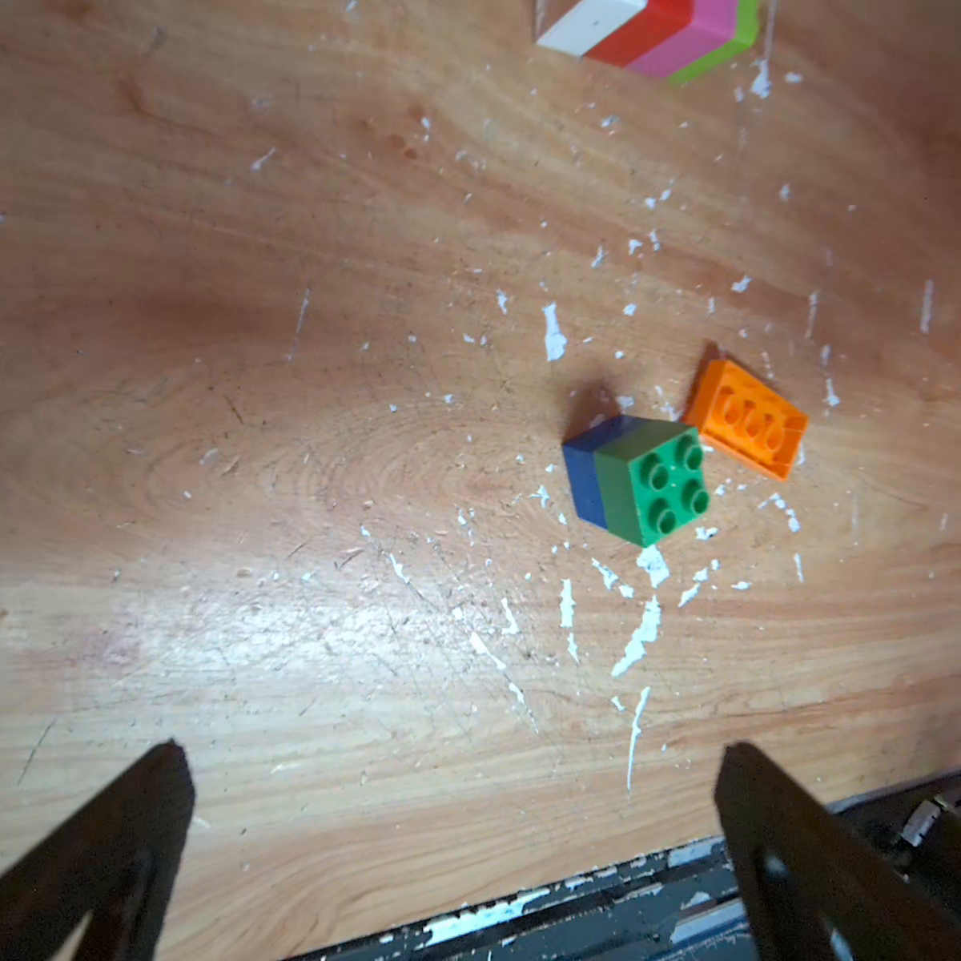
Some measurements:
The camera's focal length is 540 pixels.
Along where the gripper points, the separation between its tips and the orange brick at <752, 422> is 0.163 m.
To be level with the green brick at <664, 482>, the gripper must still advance 0.097 m.
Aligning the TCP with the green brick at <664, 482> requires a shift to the right.
